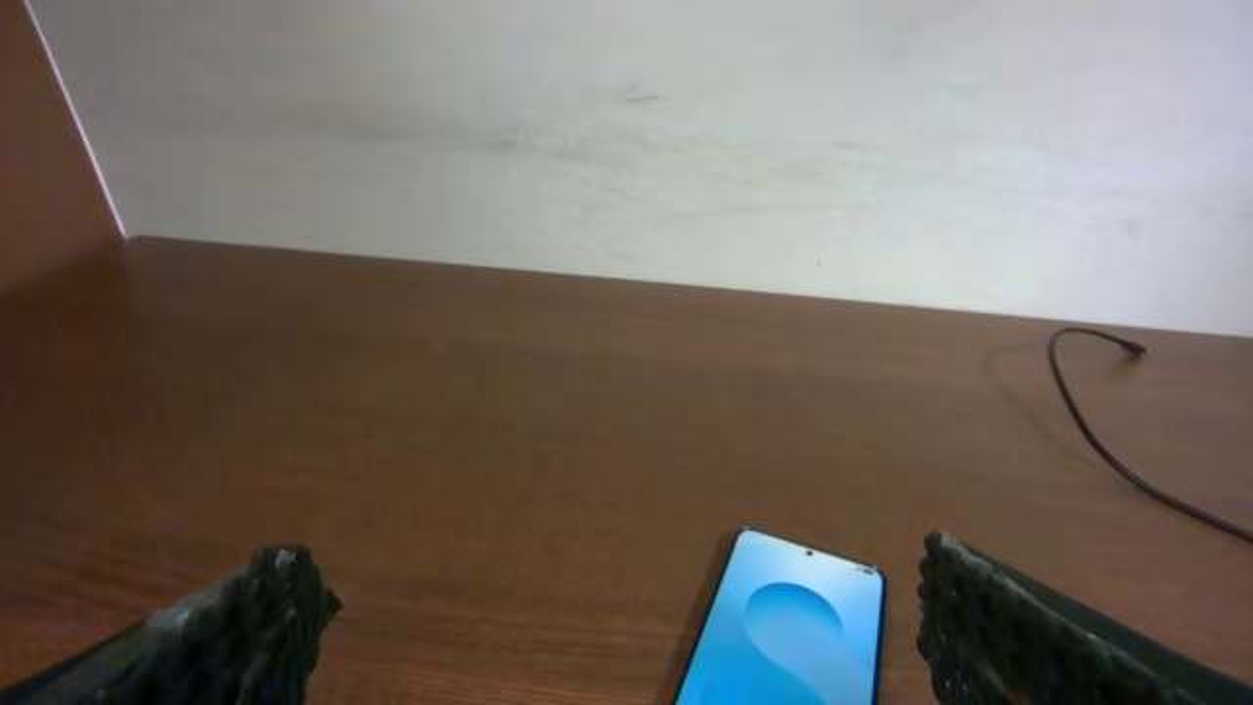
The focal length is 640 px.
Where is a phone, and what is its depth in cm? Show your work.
Position in the image: (789, 645)
Edges: (707, 616), (882, 632)
Apparent span = √((882 - 707)² + (632 - 616)²) = 176 px
True span ≈ 7.9 cm
Depth = focal length × true span / apparent span = 640 × 7.9 / 176 = 28.7 cm
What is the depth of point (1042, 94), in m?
0.516
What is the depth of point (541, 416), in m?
0.421
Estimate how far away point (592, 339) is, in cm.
51.7
